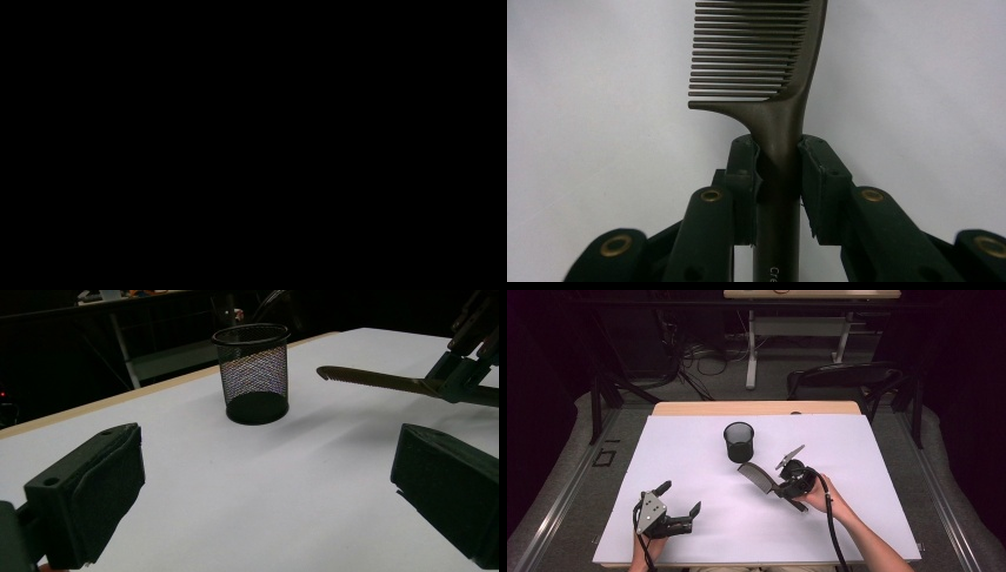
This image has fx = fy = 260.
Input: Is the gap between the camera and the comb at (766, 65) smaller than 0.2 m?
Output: yes
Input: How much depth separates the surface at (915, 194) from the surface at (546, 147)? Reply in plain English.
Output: The surface at (546, 147) is more remote from the camera than the surface at (915, 194) by 0.027 m.
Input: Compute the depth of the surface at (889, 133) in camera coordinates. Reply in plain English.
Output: The picture puts the surface at (889, 133) at a depth of 0.141 m.
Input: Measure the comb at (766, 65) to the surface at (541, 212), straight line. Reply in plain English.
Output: Taking depth into account, the comb at (766, 65) and the surface at (541, 212) are 0.162 m apart.
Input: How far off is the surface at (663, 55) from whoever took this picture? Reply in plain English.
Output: Seen from the camera, the surface at (663, 55) lies at a depth of 0.165 m.
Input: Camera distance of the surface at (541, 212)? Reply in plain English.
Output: The picture puts the surface at (541, 212) at a depth of 0.153 m.
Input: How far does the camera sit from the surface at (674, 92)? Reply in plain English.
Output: From the viewpoint of this photo, the surface at (674, 92) is 0.159 m away.
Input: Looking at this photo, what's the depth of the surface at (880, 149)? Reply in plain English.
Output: The surface at (880, 149) appears at a camera distance of 0.140 m.
